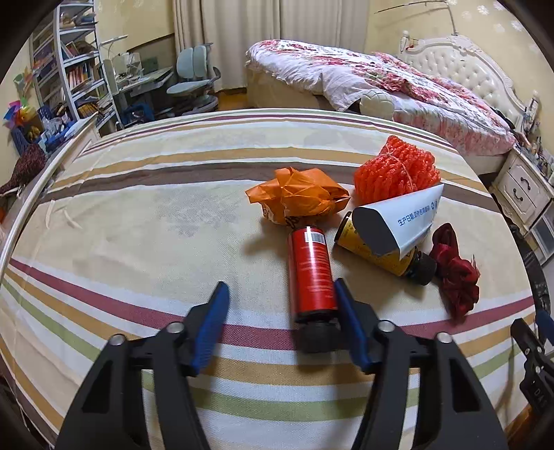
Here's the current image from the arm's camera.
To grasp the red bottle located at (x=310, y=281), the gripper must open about twenty-three millimetres.
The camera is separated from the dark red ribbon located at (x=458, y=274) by one hundred millimetres.
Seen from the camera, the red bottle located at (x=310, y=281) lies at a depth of one hundred five millimetres.
